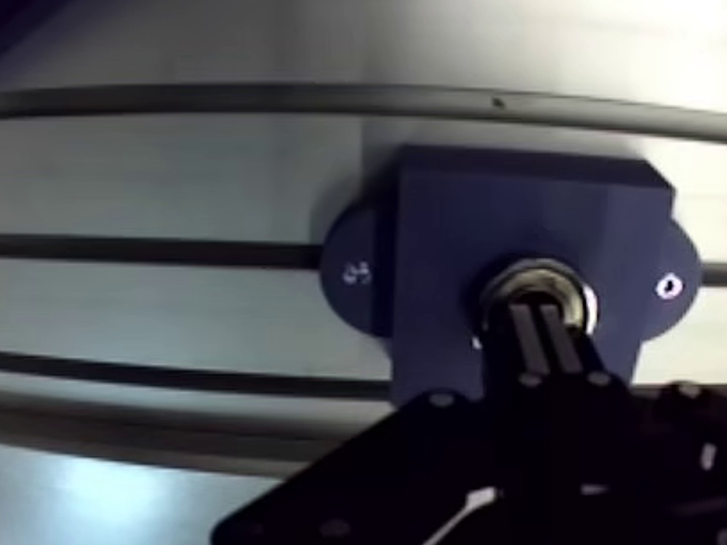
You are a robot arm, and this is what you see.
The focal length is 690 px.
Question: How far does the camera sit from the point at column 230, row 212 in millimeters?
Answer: 207 millimeters

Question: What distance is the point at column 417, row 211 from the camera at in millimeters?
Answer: 176 millimeters

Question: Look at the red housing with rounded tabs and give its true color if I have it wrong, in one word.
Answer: Blue

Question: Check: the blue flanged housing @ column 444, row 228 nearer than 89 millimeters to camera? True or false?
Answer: false

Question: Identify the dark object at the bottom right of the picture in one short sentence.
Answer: It is a black robotic gripper.

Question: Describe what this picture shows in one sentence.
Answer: A black gripper reaches toward a metal ring in a dark blue part with rounded side tabs, which sits on a pale surface crossed by dark grooves or bars.

